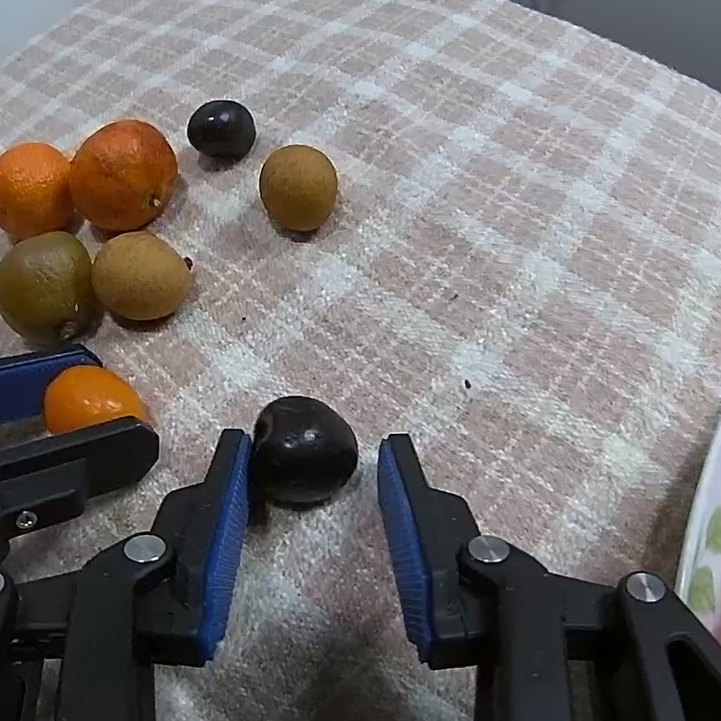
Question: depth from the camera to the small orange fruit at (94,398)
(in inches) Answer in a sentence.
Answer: The small orange fruit at (94,398) lies at roughly 4.8 in from the camera.

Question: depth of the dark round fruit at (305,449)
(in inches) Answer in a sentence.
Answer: The dark round fruit at (305,449) lies at roughly 4.3 in from the camera.

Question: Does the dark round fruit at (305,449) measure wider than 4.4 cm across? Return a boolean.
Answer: False

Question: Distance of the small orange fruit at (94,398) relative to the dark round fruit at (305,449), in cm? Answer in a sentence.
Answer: The distance of the dark round fruit at (305,449) from the small orange fruit at (94,398) is about 5.4 cm.

